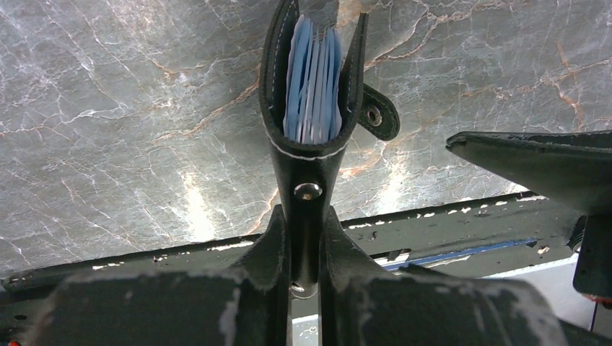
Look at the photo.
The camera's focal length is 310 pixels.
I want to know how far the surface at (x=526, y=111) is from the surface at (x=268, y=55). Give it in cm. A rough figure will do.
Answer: 18
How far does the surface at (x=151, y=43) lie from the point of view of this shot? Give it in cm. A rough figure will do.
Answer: 12
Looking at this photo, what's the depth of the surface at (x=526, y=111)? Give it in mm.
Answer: 195
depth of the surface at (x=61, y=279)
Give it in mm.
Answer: 192
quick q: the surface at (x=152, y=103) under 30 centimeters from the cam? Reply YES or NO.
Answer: YES.
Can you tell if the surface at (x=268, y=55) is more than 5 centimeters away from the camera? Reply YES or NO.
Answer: YES.
